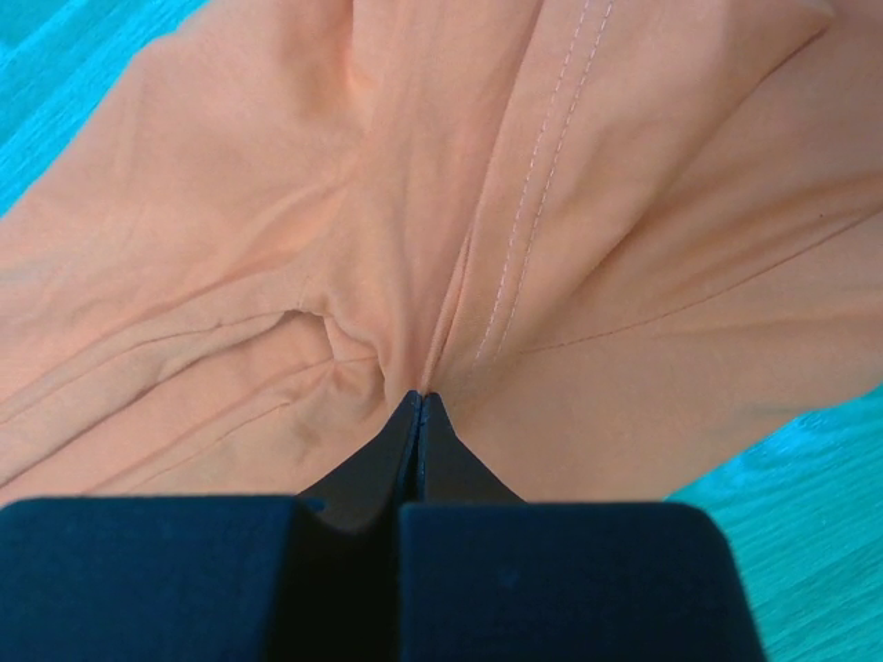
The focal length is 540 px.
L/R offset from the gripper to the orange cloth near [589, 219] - 0.048 meters to the right.
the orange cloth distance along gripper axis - 0.045 meters.
